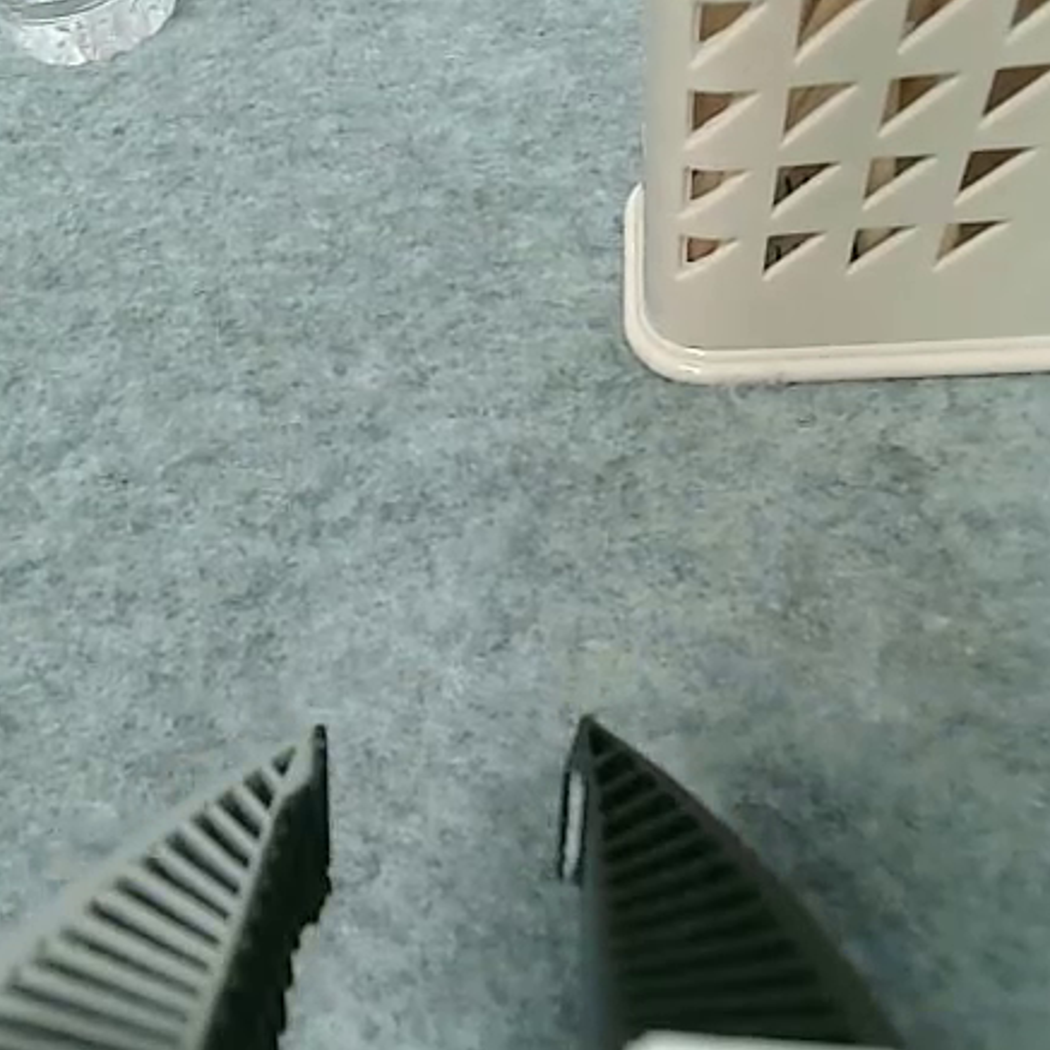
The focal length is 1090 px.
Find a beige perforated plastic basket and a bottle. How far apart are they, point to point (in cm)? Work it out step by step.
Beige perforated plastic basket: at (921, 183), depth: about 19.0 cm
Bottle: at (61, 27), depth: about 32.0 cm
Offset in the image plane: about 20.8 cm
Depth offset = 32.0 - 19.0 = 13.0 cm
Straight-line distance = sqrt(offset in the image plane^2 + depth offset^2) = sqrt(20.8^2 + 13.0^2) = 24.5 cm
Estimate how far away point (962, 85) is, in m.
0.175
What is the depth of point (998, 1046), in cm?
16.2
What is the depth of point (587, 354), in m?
0.227
